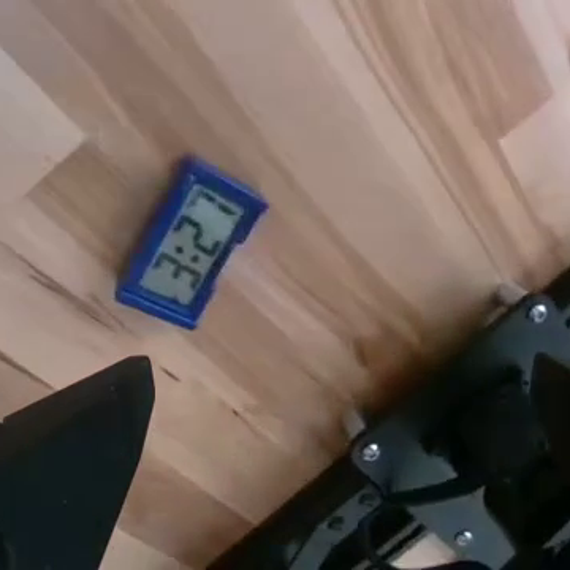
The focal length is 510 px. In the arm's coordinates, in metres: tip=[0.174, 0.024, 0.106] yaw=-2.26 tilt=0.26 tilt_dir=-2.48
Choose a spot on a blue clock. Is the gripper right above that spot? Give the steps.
Blue clock: pixel (211, 208)
Going straight down, the gripper lands at: (258, 213)
Gap right in the image: about -0.019 m
Gap up in the image: about 0.005 m
Image right, in the arm's axes = (cos(yaw), sin(yaw)) = (cos(-2.26), sin(-2.26)) = (-0.636, -0.772)
Image up, in the arm's axes = (-sin(yaw), cos(yaw)) = (0.772, -0.636)
Move = gap right * image right + gap up * image up = -0.019 * (-0.636, -0.772) + 0.005 * (0.772, -0.636) = (0.016, 0.011) m
Goal = tip + move = (0.174, 0.024) + (0.016, 0.011) = (0.190, 0.035) m
Length of the move = sqrt(0.016^2 + 0.011^2) = 0.019 m
Lined up (within 0.02 m)? 0.019 < 0.02, so yes
